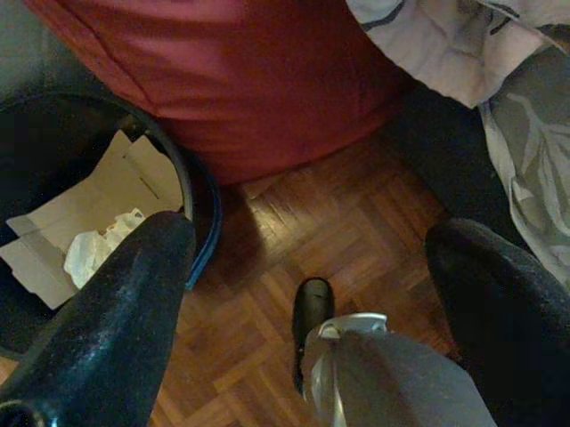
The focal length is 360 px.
**What's the camera's distance to the wood parquet floor at (295, 231)? Roughly is fine.**
The wood parquet floor at (295, 231) appears at a camera distance of 64 centimeters.

**How do the surface at (308, 289) and the surface at (126, 202) compare, which is closer to the camera?**
Weighing the surface at (308, 289) against the surface at (126, 202) for camera distance, the nearer is the surface at (126, 202).

**Tell me if the surface at (256, 181) is beyond 40 centimeters from the camera. Reply YES or NO.**
YES

